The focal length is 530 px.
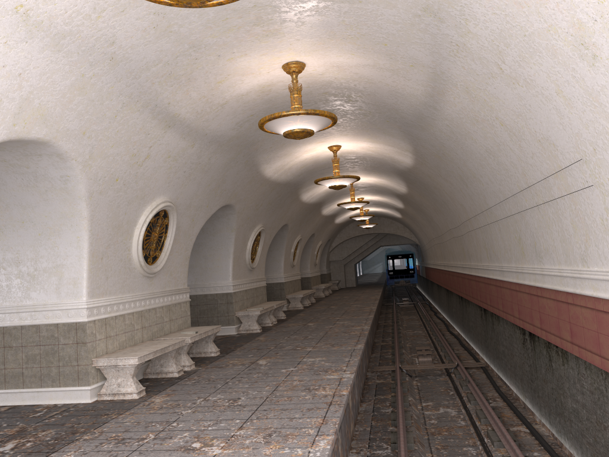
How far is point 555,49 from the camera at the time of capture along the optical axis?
12.5ft

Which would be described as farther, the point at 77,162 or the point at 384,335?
the point at 384,335

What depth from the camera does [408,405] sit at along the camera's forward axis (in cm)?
883

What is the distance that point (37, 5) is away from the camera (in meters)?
3.99

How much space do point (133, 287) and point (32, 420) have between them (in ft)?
7.73

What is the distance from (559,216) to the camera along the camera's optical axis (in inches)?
218

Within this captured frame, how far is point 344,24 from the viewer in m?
5.51

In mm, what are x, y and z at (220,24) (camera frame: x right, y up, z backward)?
(-853, 2071, -5347)

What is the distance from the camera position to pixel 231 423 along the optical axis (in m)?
5.05

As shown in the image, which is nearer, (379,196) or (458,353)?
(458,353)

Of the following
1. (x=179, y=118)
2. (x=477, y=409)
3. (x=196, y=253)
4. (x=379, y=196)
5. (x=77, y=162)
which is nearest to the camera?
(x=77, y=162)

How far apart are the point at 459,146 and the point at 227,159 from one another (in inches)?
154

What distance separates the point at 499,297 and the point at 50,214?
738 centimetres

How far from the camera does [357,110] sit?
8.73 m

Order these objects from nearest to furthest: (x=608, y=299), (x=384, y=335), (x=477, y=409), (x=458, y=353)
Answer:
(x=608, y=299)
(x=477, y=409)
(x=458, y=353)
(x=384, y=335)

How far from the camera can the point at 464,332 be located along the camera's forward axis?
15769mm

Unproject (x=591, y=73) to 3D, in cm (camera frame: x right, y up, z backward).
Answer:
(197, 106, -361)

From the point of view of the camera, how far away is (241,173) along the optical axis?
10301 mm

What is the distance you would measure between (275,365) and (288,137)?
3.48m

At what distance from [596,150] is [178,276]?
23.0 ft

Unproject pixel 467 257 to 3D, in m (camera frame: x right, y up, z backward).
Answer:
(3.98, -0.72, -12.86)

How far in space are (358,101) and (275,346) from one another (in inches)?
187

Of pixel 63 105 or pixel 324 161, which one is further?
pixel 324 161
